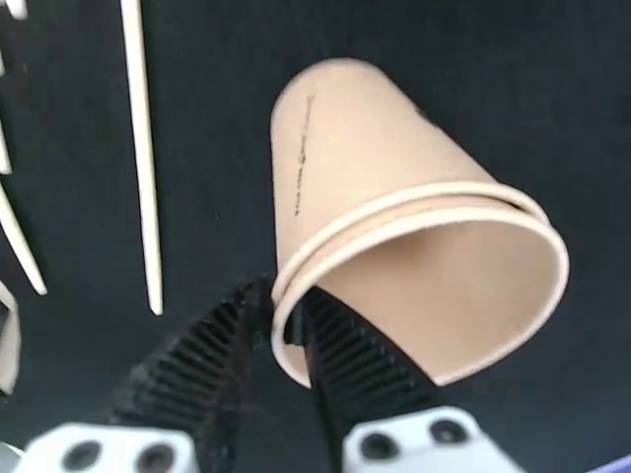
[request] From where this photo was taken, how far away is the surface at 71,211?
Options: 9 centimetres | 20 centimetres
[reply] 20 centimetres
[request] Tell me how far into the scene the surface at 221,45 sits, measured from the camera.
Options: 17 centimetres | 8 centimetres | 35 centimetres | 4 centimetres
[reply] 17 centimetres
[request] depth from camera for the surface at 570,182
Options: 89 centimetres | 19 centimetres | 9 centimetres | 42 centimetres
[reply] 19 centimetres
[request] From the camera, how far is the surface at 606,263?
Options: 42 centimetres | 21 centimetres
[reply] 21 centimetres
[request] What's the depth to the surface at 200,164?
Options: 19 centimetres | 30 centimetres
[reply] 19 centimetres
